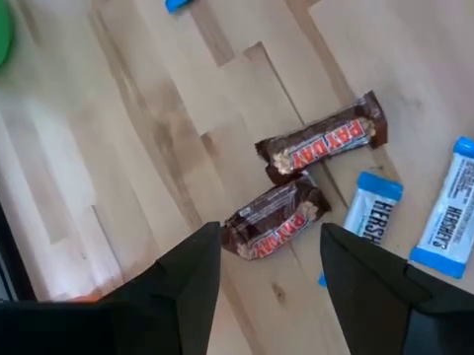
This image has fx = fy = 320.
- For someone facing the camera, would it be right to tell them the brown PayDay bar at pixel (353, 128) is on their left compared to the brown candy bar at pixel (272, 220)?
- yes
- If the brown PayDay bar at pixel (353, 128) slid a bit leftward in the camera's view, would the room between it and the gripper become larger or smaller?
- smaller
- Suppose the image is mirrored top-to-bottom; is the brown PayDay bar at pixel (353, 128) then positioned higher in it than the brown candy bar at pixel (272, 220)?
- no
